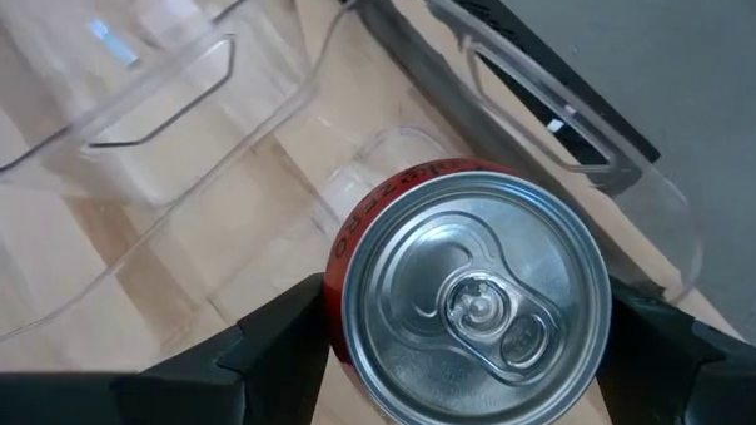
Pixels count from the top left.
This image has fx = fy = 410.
[request] Which side of the fingers is the red soda can at [469, 302] on, and how far over?
[reply] It comes to 0.002 m right.
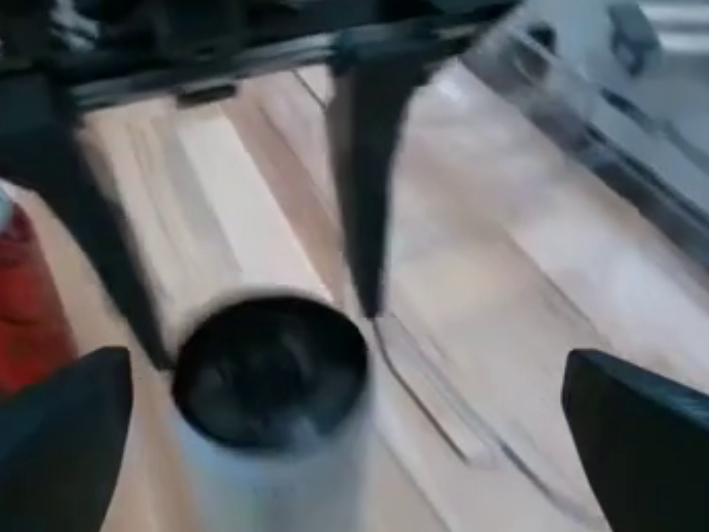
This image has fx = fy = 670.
[request] Which side of the fingers is the can at [275, 394] on, and how far over?
[reply] It comes to 0.015 m left.
